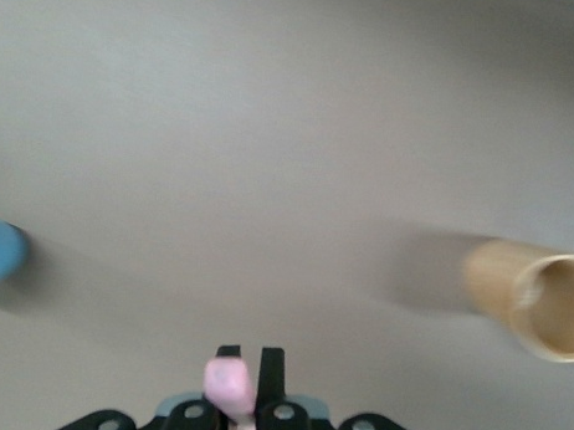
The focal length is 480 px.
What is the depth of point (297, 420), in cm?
11.5
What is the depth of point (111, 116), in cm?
50.4
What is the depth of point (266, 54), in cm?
49.4
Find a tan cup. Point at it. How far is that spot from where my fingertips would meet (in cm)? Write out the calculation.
Where the fingertips would meet: pixel (253, 377), depth ≈ 16.4 cm
Tan cup: pixel (562, 302), depth ≈ 43.0 cm
Forward = object depth - fingertip depth = 43.0 - 16.4 = 26.6 cm
Right of the fingertips ≈ 26.0 cm
Down from the fingertips ≈ 3.1 cm
Straight-line distance = √(forward² + right² + down²) = √(26.6² + 26.0² + 3.1²) = 37.3 cm
